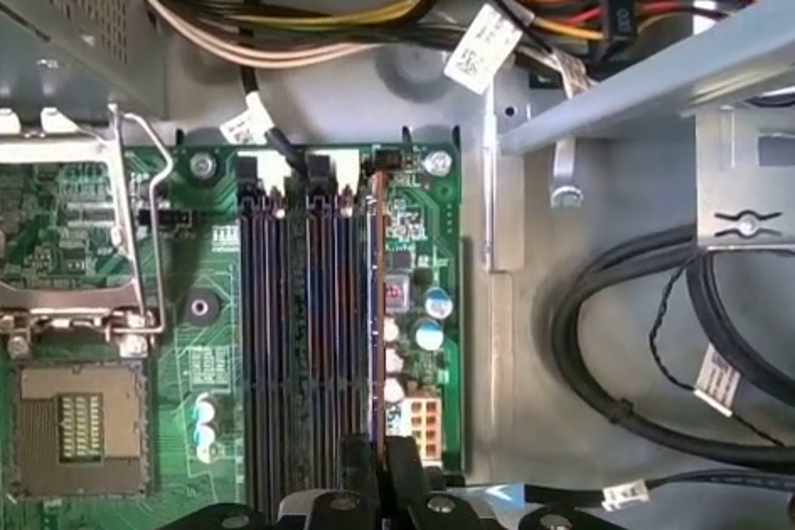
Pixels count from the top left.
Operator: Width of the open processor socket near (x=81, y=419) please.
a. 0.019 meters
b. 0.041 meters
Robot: b. 0.041 meters
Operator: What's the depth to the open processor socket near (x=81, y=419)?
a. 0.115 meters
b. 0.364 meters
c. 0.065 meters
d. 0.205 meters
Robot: d. 0.205 meters
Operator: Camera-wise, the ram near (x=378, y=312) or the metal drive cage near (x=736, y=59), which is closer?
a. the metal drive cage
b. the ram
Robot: a. the metal drive cage
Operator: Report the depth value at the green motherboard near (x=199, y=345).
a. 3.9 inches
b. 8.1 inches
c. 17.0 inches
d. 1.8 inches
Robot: b. 8.1 inches
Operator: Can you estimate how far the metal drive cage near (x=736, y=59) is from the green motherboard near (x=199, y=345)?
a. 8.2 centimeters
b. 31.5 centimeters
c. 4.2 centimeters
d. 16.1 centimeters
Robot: d. 16.1 centimeters
